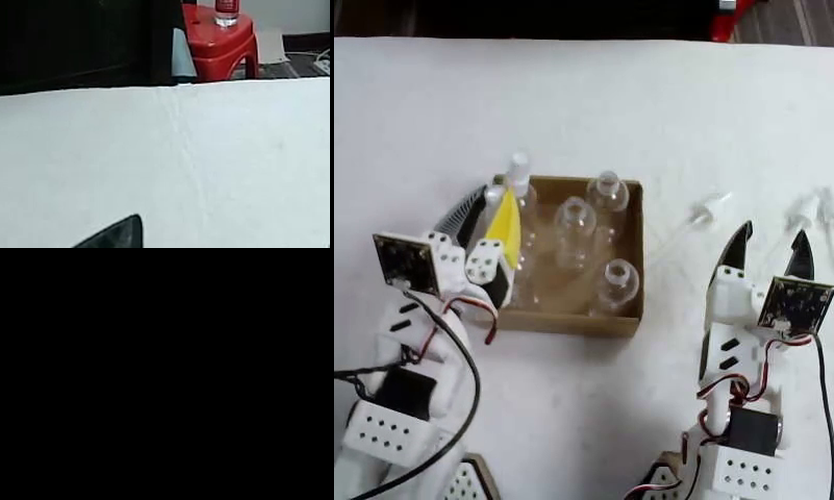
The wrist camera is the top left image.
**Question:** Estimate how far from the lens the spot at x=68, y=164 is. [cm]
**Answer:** It's 44.2 centimetres away.

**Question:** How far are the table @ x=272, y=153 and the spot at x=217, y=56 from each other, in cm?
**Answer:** My estimate is 101.4 centimetres.

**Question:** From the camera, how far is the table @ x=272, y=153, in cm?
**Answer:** Roughly 45.3 centimetres.

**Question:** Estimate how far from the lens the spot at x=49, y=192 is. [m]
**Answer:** It's about 0.412 metres away.

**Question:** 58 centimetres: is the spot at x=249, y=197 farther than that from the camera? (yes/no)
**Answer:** No.

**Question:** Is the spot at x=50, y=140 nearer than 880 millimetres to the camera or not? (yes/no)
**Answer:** Yes.

